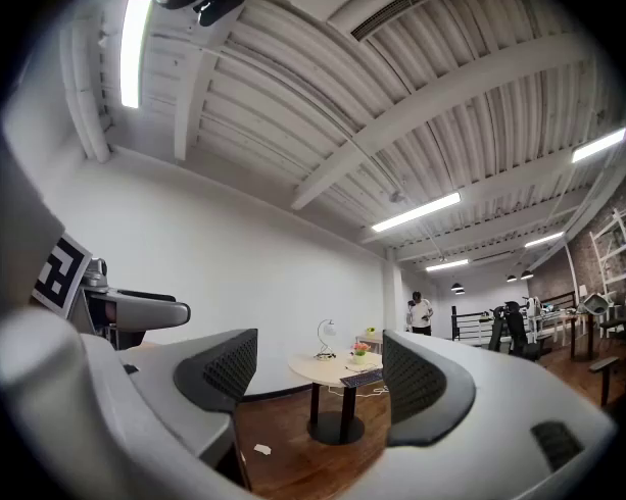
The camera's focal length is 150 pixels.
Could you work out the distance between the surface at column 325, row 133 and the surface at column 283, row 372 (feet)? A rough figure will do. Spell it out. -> ten feet
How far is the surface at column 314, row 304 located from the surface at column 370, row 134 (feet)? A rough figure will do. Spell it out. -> eight feet
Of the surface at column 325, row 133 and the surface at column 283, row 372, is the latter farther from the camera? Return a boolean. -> true
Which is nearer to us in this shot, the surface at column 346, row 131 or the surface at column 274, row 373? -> the surface at column 346, row 131
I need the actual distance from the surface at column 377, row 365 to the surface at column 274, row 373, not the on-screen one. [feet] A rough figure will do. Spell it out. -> four feet
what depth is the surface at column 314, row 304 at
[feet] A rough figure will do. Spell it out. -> eight feet
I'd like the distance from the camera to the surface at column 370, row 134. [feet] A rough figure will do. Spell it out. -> four feet
